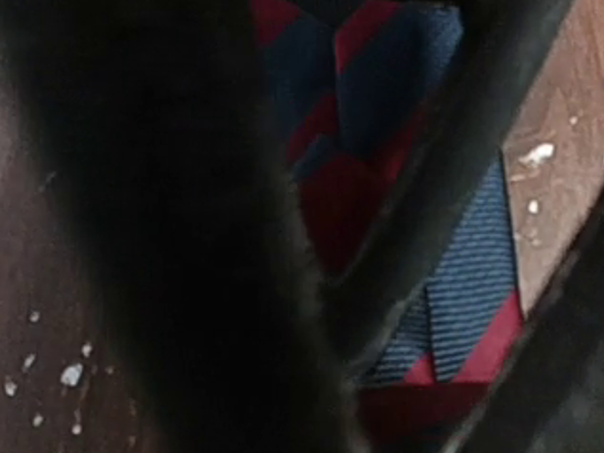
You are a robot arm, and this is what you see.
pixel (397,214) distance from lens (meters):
0.093
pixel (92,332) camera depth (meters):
0.131
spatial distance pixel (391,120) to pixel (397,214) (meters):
0.048
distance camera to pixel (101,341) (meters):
0.130
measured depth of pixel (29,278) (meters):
0.138
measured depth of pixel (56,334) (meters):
0.132
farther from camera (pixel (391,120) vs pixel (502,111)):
pixel (391,120)
